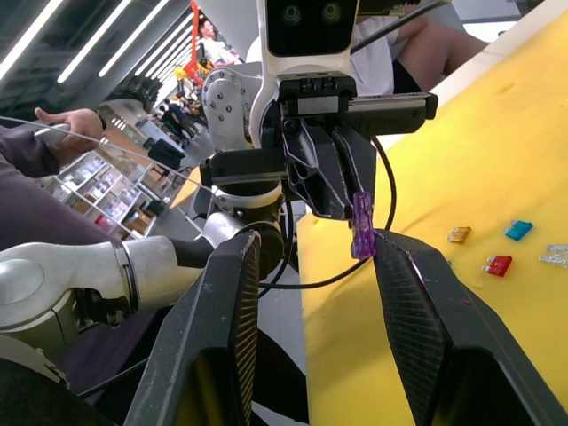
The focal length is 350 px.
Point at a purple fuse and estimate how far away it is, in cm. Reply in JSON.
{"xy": [360, 224], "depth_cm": 9.4}
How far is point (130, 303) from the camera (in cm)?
28.8
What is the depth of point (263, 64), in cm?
16.9
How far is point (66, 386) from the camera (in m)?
0.235
